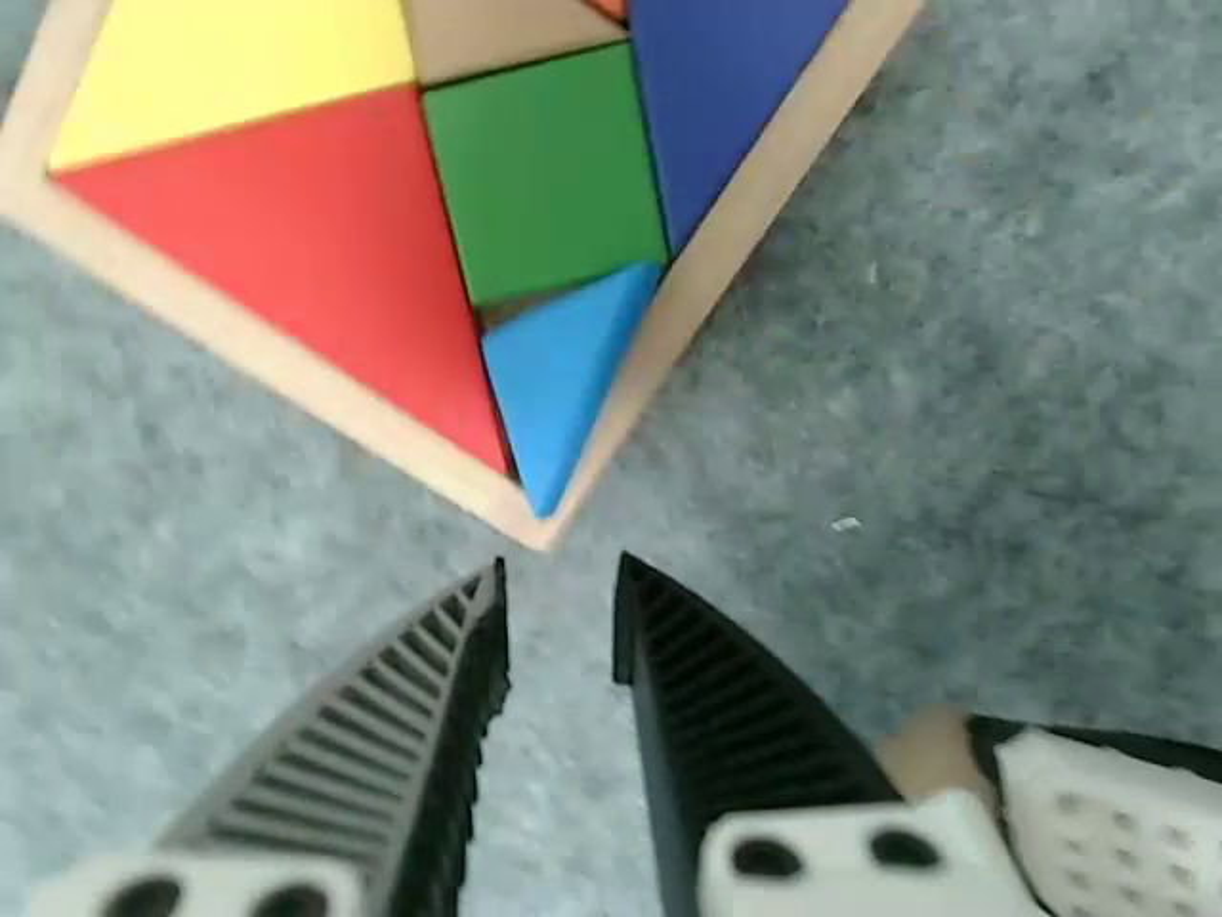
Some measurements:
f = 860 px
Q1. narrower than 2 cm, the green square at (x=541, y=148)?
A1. no

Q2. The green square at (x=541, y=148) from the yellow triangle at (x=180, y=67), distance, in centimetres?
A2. 6.3

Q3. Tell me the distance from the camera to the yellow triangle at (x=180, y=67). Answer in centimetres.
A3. 14.8

